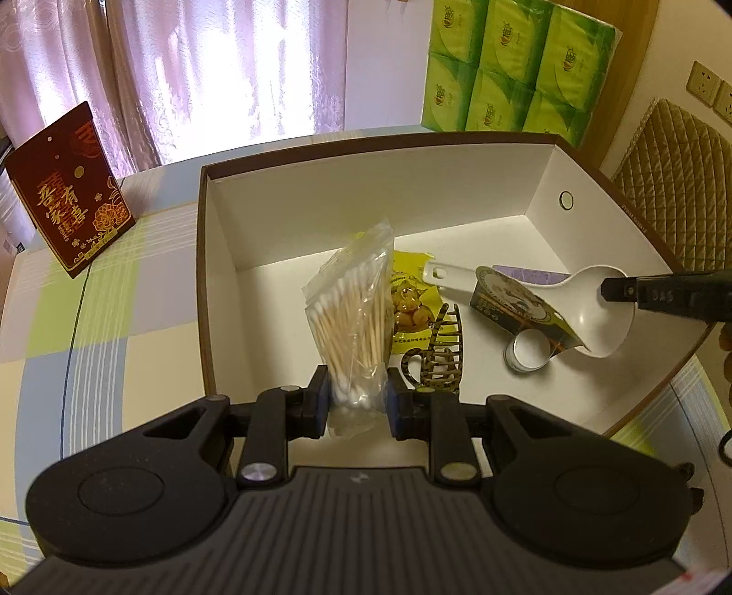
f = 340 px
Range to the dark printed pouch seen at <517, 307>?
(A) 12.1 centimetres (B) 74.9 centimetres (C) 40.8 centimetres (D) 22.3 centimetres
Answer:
D
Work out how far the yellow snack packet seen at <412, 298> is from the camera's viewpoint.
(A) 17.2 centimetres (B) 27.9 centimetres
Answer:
B
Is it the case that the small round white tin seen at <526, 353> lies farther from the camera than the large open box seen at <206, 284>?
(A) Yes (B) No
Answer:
A
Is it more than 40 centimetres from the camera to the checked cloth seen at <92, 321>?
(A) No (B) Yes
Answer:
A
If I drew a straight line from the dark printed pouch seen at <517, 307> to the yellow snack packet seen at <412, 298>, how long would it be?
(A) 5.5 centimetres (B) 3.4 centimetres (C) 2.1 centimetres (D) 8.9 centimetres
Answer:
D
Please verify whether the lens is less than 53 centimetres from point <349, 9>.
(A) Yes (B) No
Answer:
B
